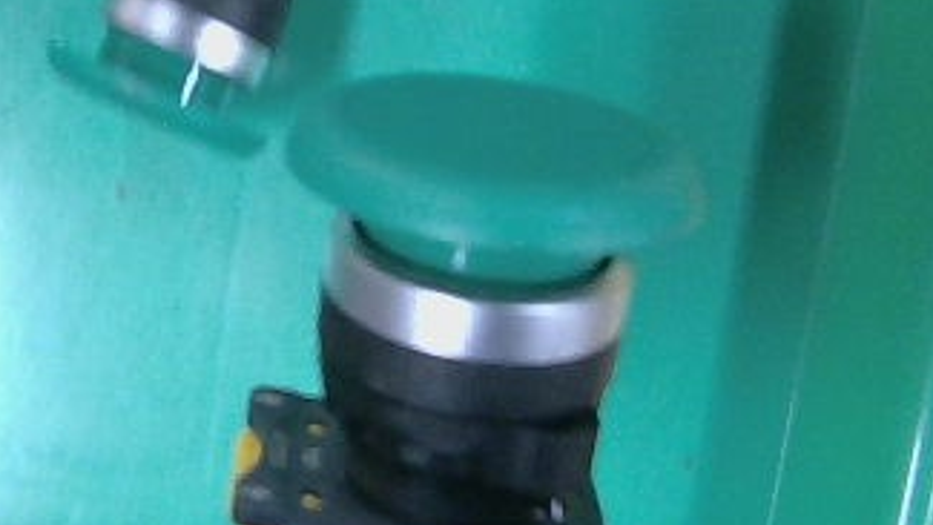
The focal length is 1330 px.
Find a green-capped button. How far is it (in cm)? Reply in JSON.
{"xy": [486, 179], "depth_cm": 13.3}
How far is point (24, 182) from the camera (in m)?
0.247
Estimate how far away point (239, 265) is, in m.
0.248
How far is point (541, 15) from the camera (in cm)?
24.0
